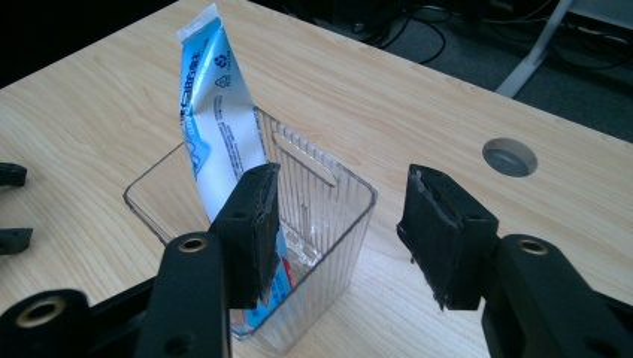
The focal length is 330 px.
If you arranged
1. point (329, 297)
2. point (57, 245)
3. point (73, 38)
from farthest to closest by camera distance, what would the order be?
point (73, 38), point (57, 245), point (329, 297)

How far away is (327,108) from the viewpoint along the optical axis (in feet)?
1.20

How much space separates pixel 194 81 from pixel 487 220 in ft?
0.48

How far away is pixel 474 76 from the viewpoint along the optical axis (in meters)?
1.41

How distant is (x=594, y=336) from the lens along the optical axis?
0.05 m

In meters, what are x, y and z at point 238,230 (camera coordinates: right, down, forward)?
(-0.017, 0.011, 0.073)

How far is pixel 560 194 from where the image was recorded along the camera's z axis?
0.940 ft

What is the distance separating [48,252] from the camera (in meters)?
0.27

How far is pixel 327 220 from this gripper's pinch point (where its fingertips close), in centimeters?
10.1

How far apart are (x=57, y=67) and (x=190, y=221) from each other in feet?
1.24

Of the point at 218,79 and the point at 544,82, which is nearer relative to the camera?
the point at 218,79

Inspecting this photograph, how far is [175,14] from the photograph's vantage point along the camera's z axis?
0.50m

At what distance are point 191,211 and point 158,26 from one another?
1.301 ft

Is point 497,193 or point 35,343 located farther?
point 497,193

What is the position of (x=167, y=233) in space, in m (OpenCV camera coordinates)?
(-0.097, 0.035, 0.214)

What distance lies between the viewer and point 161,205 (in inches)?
7.82

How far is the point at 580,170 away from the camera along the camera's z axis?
301 mm

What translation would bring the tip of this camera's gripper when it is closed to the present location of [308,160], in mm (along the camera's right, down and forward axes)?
(-13, -20, 74)

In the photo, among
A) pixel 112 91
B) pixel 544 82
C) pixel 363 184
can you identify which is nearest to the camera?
pixel 363 184

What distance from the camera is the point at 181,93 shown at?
18.1 cm

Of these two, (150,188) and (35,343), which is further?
(150,188)

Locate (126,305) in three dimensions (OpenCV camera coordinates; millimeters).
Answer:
(-38, 25, 64)

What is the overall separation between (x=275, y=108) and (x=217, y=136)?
0.669ft

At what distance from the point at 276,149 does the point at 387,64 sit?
0.26m

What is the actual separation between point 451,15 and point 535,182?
174.9cm

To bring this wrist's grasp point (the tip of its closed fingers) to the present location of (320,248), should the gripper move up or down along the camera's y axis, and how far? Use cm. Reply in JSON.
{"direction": "down", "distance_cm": 4.4}

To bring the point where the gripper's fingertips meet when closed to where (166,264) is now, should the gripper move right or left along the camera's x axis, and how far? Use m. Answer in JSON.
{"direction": "left", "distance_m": 0.039}
